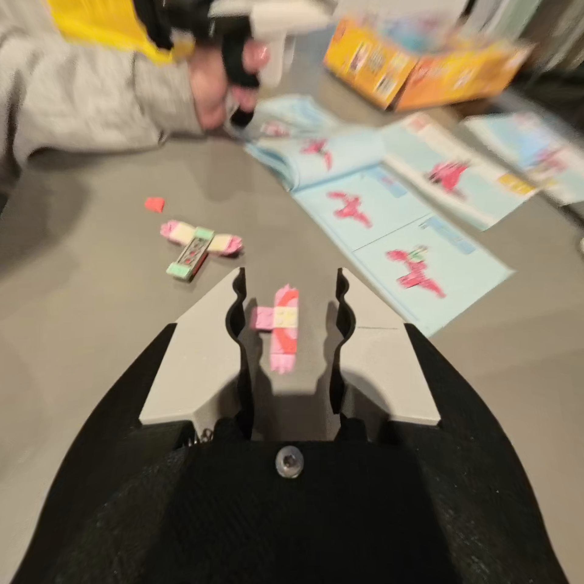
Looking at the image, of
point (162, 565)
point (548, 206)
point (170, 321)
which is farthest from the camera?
point (548, 206)

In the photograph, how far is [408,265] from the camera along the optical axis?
226mm

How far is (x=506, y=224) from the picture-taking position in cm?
26.8

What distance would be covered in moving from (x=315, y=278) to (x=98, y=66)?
310mm

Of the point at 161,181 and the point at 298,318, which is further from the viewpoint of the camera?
the point at 161,181

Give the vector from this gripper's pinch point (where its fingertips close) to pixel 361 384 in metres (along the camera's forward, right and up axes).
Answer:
(-0.083, 0.020, -0.040)

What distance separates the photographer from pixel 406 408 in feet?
0.210

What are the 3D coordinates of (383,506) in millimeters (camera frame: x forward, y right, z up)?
(44, 17, -39)

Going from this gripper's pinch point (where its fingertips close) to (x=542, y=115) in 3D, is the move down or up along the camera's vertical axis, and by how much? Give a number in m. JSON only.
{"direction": "up", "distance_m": 0.291}

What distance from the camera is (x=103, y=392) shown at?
0.153 metres

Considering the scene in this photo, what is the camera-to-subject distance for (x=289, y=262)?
0.716 feet

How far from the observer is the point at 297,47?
19.93 inches

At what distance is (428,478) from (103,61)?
402 mm

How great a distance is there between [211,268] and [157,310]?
0.174 ft

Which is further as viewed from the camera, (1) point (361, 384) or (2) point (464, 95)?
(2) point (464, 95)

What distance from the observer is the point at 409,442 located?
5.7cm

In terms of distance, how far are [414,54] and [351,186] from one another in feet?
0.801

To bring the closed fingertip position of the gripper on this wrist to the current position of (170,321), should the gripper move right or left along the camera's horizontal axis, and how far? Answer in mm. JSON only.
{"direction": "left", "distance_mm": 89}

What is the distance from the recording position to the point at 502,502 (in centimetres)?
4.7

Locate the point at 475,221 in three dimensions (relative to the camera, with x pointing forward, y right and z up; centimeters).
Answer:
(26.5, 19.9, 7.7)

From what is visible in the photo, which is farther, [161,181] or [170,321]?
[161,181]

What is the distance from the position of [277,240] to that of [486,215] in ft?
0.763

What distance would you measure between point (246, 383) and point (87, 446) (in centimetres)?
9.7

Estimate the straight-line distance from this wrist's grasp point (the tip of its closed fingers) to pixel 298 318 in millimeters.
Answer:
51

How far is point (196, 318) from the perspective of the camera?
0.313ft

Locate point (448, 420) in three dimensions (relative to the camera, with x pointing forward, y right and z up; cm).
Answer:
(6.1, 3.9, -3.2)

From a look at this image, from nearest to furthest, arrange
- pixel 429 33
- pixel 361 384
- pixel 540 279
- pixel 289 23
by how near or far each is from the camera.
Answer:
pixel 361 384 → pixel 289 23 → pixel 540 279 → pixel 429 33
